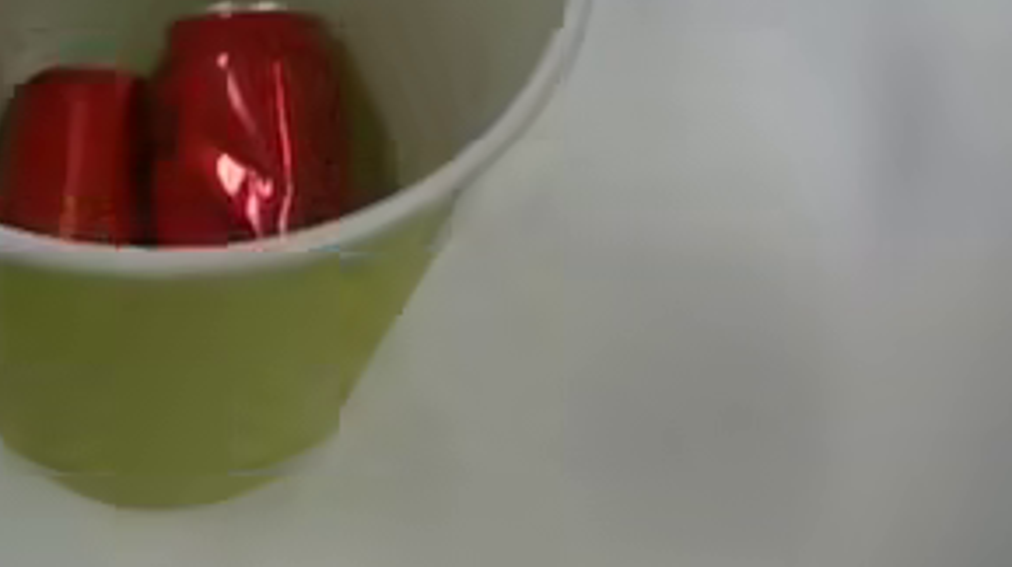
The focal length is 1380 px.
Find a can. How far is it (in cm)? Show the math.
Location: (236, 120)
Endpoints: (148, 126), (344, 119)
Size in the image = √((344 − 148)² + (126 − 119)²) = 196 px
Real size ≈ 6.3 cm
Distance = focal length × real size ÷ size in the image = 1380 × 6.3 ÷ 196 = 44.4 cm
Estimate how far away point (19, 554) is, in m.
0.483
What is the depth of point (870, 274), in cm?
60.8
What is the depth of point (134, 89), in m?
0.475
